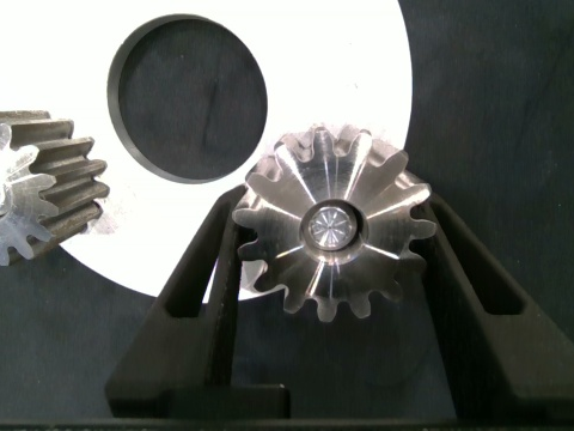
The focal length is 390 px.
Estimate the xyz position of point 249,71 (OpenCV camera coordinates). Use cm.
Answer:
(-1.2, -4.6, 12.3)

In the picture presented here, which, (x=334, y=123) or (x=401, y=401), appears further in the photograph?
(x=401, y=401)

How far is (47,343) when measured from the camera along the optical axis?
0.159 metres

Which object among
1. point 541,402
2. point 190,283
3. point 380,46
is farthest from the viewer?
point 380,46

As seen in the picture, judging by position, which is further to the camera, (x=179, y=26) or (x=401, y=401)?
(x=401, y=401)

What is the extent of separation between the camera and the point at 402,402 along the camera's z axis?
6.15 inches

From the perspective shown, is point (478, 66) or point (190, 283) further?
point (478, 66)

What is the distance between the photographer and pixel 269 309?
14.8cm

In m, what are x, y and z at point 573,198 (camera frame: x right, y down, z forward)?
(0.096, -0.006, 0.128)

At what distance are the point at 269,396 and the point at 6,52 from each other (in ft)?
0.434

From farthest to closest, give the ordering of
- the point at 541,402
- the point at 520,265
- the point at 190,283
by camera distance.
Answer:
the point at 520,265 > the point at 190,283 > the point at 541,402

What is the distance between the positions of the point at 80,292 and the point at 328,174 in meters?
0.115

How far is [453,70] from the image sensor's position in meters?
0.120

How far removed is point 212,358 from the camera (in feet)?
0.229

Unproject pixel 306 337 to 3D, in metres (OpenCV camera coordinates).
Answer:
(0.008, 0.047, 0.150)

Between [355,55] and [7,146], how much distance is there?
9.9 cm

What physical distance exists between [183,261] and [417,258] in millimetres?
56

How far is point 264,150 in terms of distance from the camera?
0.411 ft

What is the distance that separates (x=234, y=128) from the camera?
0.423ft

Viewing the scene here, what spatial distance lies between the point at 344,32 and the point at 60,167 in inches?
3.62

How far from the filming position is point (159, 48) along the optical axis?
12.4 centimetres

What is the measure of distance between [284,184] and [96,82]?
0.247 ft

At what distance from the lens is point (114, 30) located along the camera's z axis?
0.391ft
